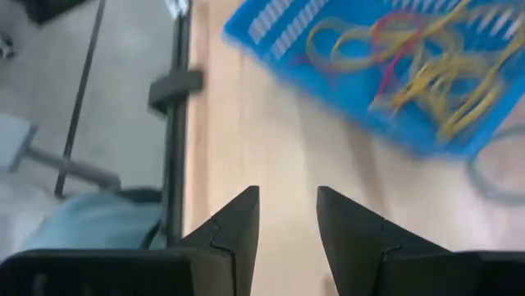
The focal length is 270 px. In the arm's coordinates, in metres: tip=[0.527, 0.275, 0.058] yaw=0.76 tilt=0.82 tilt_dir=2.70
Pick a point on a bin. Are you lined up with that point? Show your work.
Bin: at (394, 74)
Where the gripper would land, going straight down: (318, 217)
Error right in the image ≈ 0.059 m
Error up in the image ≈ 0.088 m
Image right, in the arm's axes = (cos(yaw), sin(yaw)) = (cos(0.76), sin(0.76)) = (0.725, 0.689)
Image up, in the arm's axes = (-sin(yaw), cos(yaw)) = (-0.689, 0.725)
Move = error right × image right + error up × image up = 0.059 × (0.725, 0.689) + 0.088 × (-0.689, 0.725) = (-0.018, 0.104) m
Target = tip + move = (0.527, 0.275) + (-0.018, 0.104) = (0.509, 0.379) m
Distance to move = √((-0.018)² + 0.104²) = 0.106 m
Lined up (within 0.02 m)? 0.106 ≥ 0.02, so no
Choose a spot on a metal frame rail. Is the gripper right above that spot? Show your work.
Metal frame rail: at (175, 123)
Where the gripper would land, going straight down: (318, 217)
Error right in the image ≈ -0.120 m
Error up in the image ≈ 0.087 m
Image right, in the arm's axes = (cos(yaw), sin(yaw)) = (cos(0.76), sin(0.76)) = (0.725, 0.689)
Image up, in the arm's axes = (-sin(yaw), cos(yaw)) = (-0.689, 0.725)
Move = error right × image right + error up × image up = -0.120 × (0.725, 0.689) + 0.087 × (-0.689, 0.725) = (-0.147, -0.020) m
Target = tip + move = (0.527, 0.275) + (-0.147, -0.020) = (0.380, 0.255) m
Distance to move = √((-0.147)² + (-0.020)²) = 0.148 m
Lined up (within 0.02 m)? 0.148 ≥ 0.02, so no
